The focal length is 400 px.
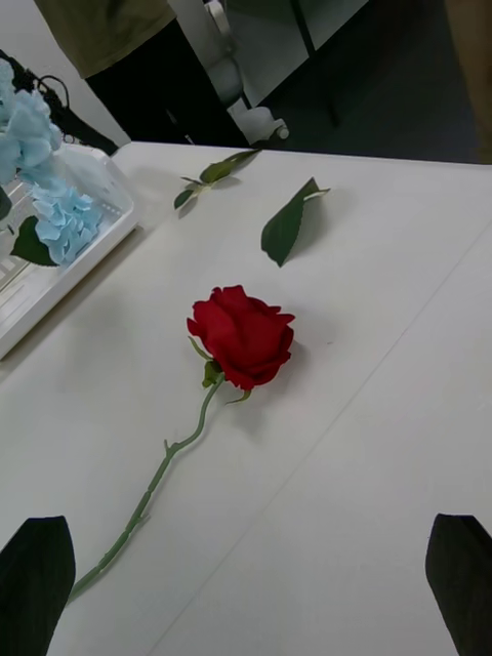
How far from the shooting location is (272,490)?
283 mm

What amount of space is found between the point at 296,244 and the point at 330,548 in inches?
11.50

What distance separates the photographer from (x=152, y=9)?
1.069m

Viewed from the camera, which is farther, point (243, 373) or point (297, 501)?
point (243, 373)

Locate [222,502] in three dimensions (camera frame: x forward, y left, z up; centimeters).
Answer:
(29.6, 1.3, -12.8)

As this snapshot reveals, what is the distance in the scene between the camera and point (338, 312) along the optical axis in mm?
348

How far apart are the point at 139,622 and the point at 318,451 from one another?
17.0cm

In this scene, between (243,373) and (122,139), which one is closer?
(243,373)

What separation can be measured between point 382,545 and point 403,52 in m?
2.555

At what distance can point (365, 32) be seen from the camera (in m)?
2.469

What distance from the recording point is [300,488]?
0.274 m

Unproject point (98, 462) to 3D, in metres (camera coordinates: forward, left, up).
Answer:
(0.383, 0.136, -0.127)

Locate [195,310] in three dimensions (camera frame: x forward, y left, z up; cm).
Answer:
(33.3, 3.8, 1.6)

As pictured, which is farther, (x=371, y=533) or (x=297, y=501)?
(x=297, y=501)

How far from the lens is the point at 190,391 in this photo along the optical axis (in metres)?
0.380

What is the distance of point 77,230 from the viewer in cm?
64.4

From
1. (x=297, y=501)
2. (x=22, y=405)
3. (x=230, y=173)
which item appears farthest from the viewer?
(x=230, y=173)

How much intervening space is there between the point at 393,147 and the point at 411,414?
1709mm

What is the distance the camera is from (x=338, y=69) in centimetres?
235.0

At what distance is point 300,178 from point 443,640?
18.00 inches

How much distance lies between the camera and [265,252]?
17.55 inches

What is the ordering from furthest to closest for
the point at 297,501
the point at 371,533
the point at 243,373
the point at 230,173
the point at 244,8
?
the point at 244,8 > the point at 230,173 > the point at 243,373 > the point at 297,501 > the point at 371,533

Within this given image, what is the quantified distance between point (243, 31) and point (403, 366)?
264.2 centimetres
